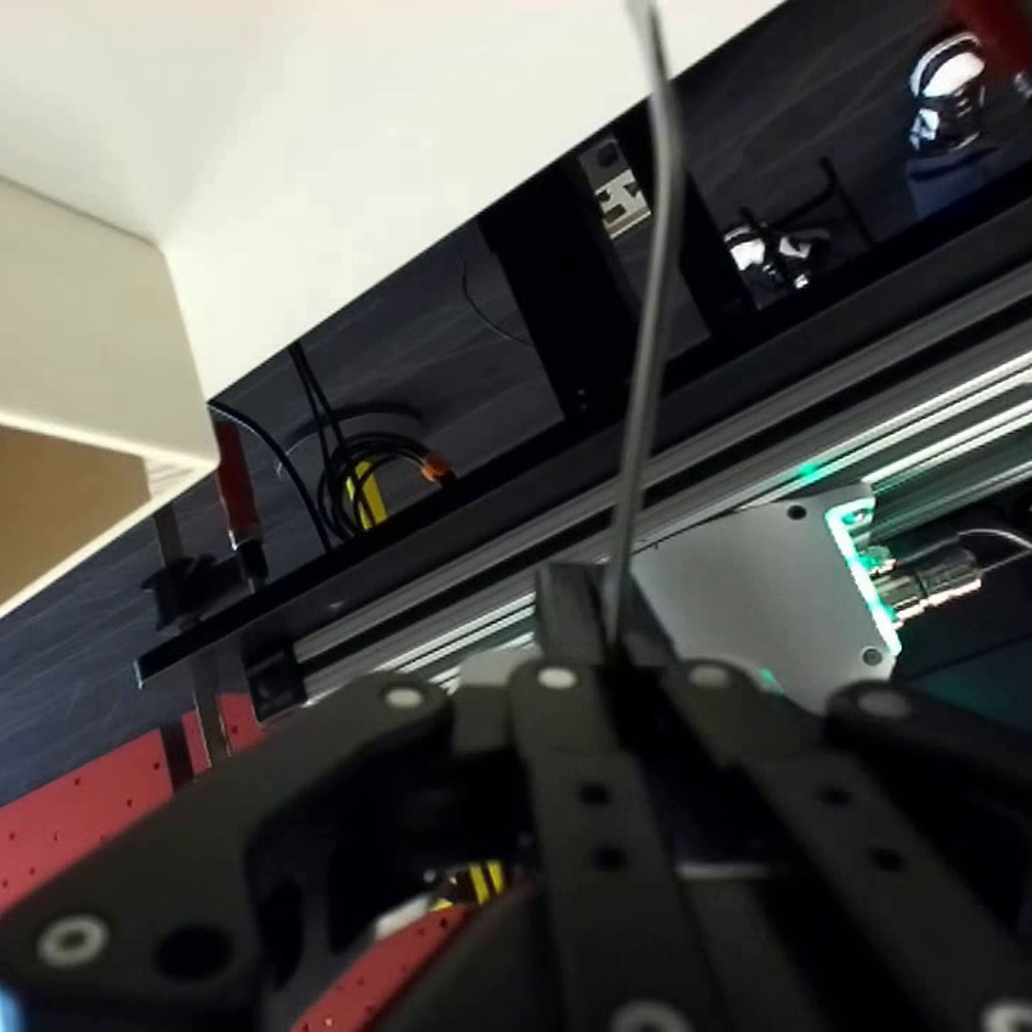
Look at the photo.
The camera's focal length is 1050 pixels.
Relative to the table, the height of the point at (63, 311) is 32 mm.
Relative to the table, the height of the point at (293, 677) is 22 mm.
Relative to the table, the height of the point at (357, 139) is 0 mm.
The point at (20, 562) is 55 mm above the table.
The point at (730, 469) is 24 mm above the table.
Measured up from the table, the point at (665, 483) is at 16 mm.
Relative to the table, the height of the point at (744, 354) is 0 mm.
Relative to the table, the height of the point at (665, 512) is 29 mm.
